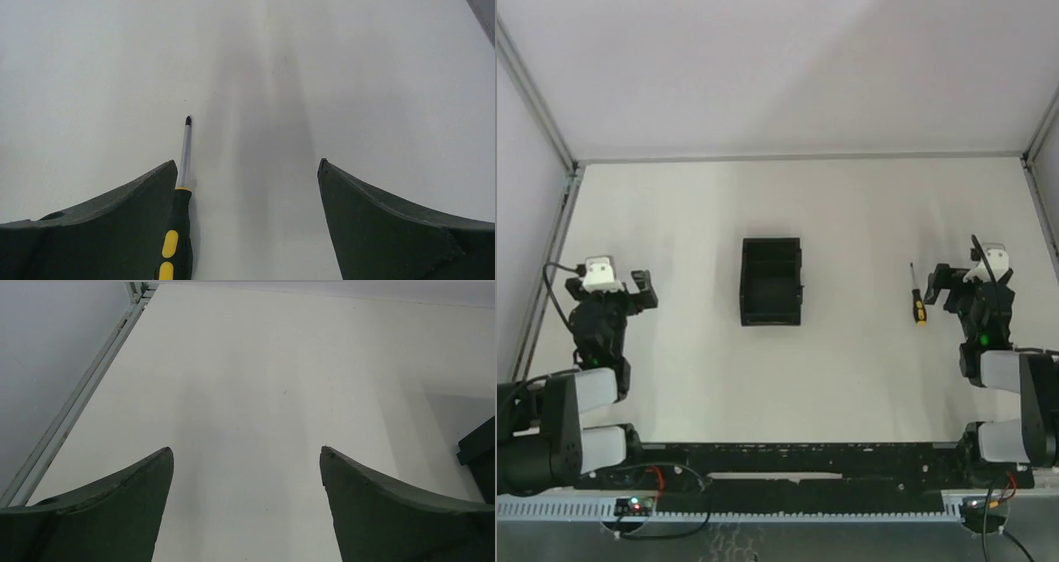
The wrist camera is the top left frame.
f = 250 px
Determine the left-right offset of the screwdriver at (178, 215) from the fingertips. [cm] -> 5.3 to the left
